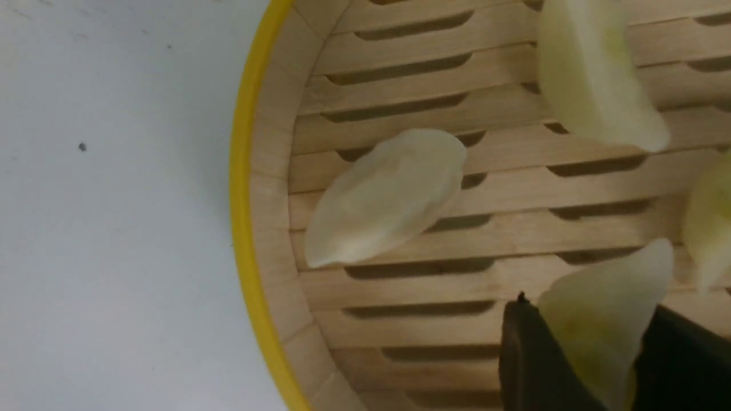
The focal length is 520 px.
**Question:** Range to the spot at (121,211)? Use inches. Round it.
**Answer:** 10

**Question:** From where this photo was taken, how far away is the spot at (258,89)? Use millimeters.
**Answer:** 170

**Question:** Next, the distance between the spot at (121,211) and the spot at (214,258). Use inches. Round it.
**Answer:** 2

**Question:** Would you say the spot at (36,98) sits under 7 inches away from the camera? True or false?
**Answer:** False.

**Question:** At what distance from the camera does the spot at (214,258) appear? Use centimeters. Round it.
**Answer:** 24

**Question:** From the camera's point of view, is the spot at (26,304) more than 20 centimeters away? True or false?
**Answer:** True.

